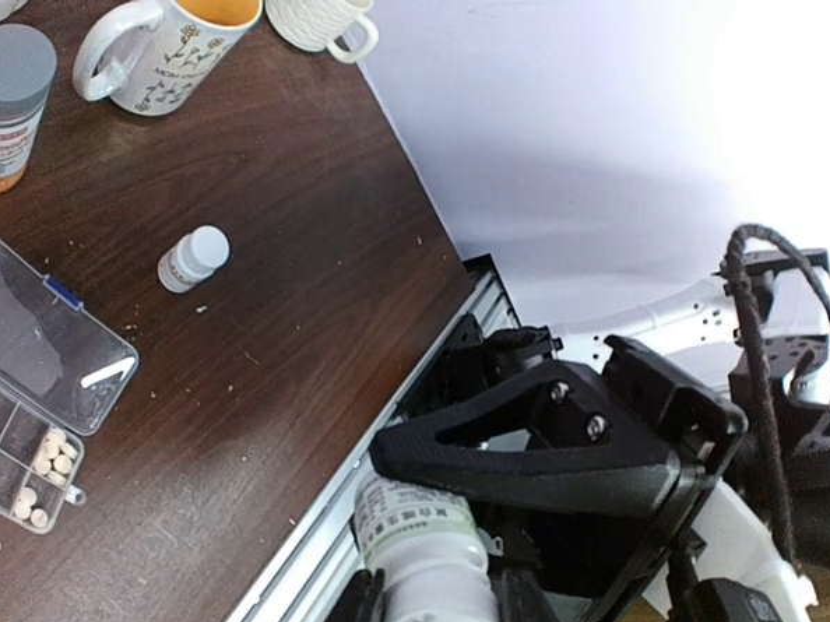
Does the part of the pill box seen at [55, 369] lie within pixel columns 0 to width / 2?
yes

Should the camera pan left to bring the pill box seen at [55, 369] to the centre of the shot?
yes

